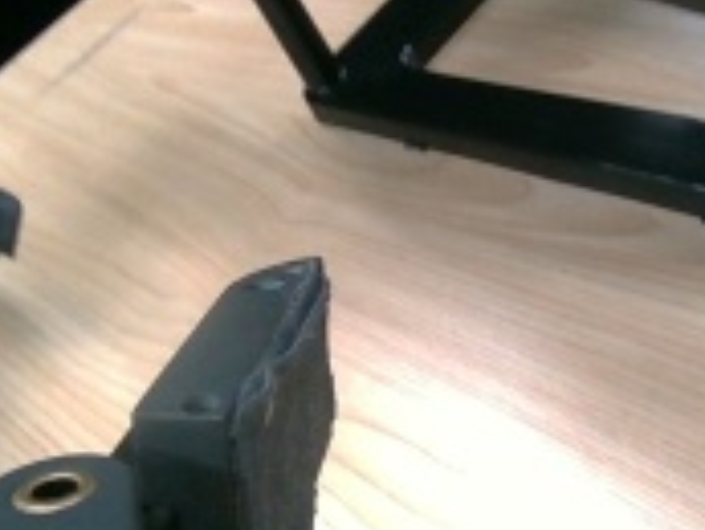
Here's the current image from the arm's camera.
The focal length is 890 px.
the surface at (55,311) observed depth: 38.4 cm
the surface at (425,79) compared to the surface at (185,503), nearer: The surface at (185,503)
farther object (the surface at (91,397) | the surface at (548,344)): The surface at (91,397)
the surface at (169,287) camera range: 35.8 cm
